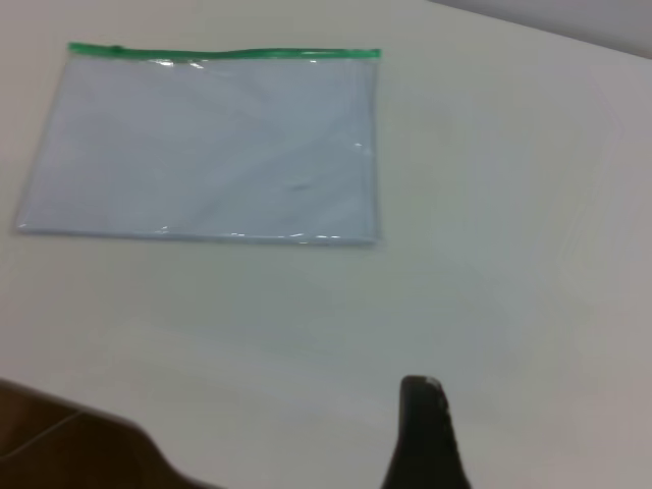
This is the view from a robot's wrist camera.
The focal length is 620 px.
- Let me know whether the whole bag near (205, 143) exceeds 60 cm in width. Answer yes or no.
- no
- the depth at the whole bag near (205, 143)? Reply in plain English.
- The whole bag near (205, 143) lies at roughly 59.5 cm from the camera.
